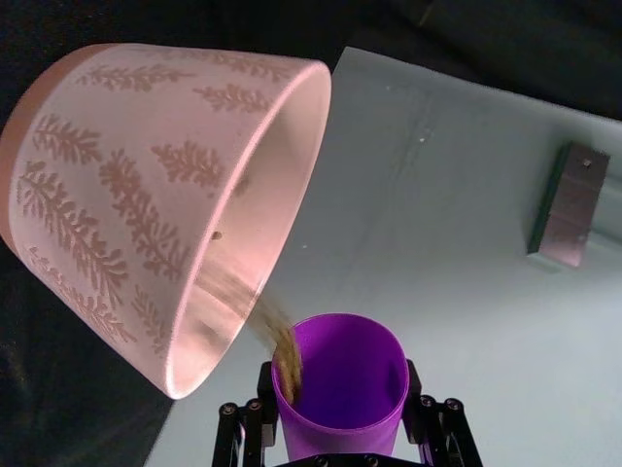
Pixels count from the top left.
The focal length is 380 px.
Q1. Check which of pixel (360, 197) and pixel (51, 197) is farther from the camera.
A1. pixel (360, 197)

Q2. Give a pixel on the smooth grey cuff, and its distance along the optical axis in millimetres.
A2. not found

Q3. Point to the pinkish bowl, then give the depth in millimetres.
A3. (147, 215), 90 millimeters

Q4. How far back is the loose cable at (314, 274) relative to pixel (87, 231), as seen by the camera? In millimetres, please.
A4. no loose cable in view

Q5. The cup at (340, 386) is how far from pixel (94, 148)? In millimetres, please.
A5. 131 millimeters

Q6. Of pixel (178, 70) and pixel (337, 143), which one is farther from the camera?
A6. pixel (337, 143)

